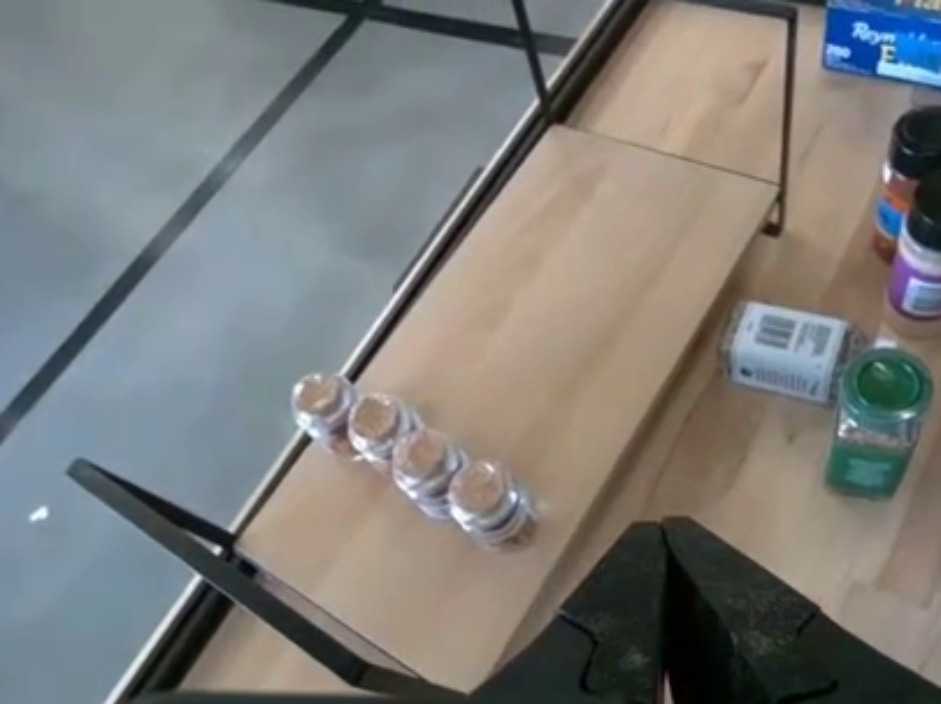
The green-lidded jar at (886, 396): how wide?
~4.0 cm.
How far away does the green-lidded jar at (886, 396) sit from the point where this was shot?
~38.0 cm.
